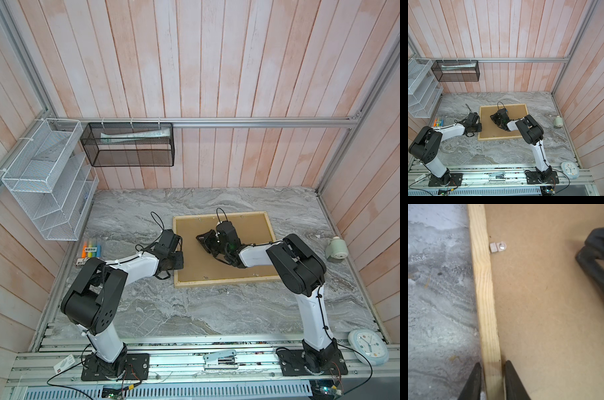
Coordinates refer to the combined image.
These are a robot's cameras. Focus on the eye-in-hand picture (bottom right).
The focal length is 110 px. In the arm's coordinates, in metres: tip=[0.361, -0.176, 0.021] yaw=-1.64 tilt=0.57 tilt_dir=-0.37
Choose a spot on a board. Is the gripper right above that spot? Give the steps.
Board: pixel (542, 305)
Where the gripper would land: (492, 368)
Gap right in the picture ≈ 0.048 m
Gap up in the picture ≈ 0.050 m
Picture right, in the arm's axes = (cos(yaw), sin(yaw)) = (cos(-1.64), sin(-1.64)) = (-0.069, -0.998)
Picture up, in the arm's axes = (-sin(yaw), cos(yaw)) = (0.998, -0.069)
Move = gap right × picture right + gap up × picture up = 0.048 × (-0.069, -0.998) + 0.050 × (0.998, -0.069) = (0.047, -0.051) m
Goal = tip + move = (0.361, -0.176) + (0.047, -0.051) = (0.408, -0.227) m
Distance to move = √(0.047² + (-0.051)²) = 0.069 m
Lined up (within 0.02 m)? 0.069 ≥ 0.02, so no
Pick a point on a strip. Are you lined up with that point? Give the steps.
Strip: pixel (483, 289)
Where the gripper would land: (492, 368)
Gap right in the picture ≈ -0.009 m
Gap up in the picture ≈ 0.062 m
Picture right, in the arm's axes = (cos(yaw), sin(yaw)) = (cos(-1.64), sin(-1.64)) = (-0.069, -0.998)
Picture up, in the arm's axes = (-sin(yaw), cos(yaw)) = (0.998, -0.069)
Move = gap right × picture right + gap up × picture up = -0.009 × (-0.069, -0.998) + 0.062 × (0.998, -0.069) = (0.062, 0.005) m
Goal = tip + move = (0.361, -0.176) + (0.062, 0.005) = (0.423, -0.171) m
Distance to move = √(0.062² + 0.005²) = 0.062 m
Lined up (within 0.02 m)? 0.062 ≥ 0.02, so no
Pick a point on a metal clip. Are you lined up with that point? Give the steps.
Metal clip: pixel (497, 247)
Where the gripper would land: (492, 368)
Gap right in the picture ≈ 0.005 m
Gap up in the picture ≈ 0.099 m
Picture right, in the arm's axes = (cos(yaw), sin(yaw)) = (cos(-1.64), sin(-1.64)) = (-0.069, -0.998)
Picture up, in the arm's axes = (-sin(yaw), cos(yaw)) = (0.998, -0.069)
Move = gap right × picture right + gap up × picture up = 0.005 × (-0.069, -0.998) + 0.099 × (0.998, -0.069) = (0.098, -0.012) m
Goal = tip + move = (0.361, -0.176) + (0.098, -0.012) = (0.459, -0.188) m
Distance to move = √(0.098² + (-0.012)²) = 0.099 m
Lined up (within 0.02 m)? 0.099 ≥ 0.02, so no
